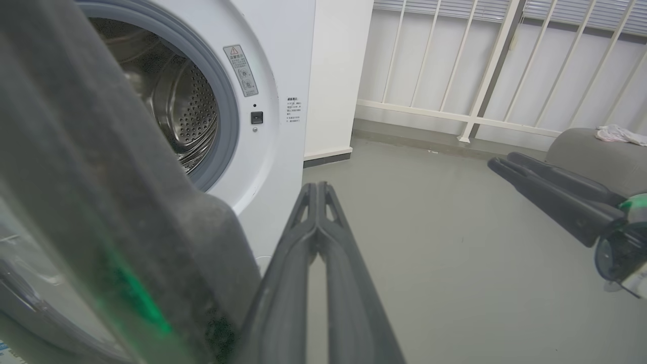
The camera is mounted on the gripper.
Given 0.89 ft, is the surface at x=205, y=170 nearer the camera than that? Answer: no
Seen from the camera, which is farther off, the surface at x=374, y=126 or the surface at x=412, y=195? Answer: the surface at x=374, y=126
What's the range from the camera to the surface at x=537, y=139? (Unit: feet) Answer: around 6 ft
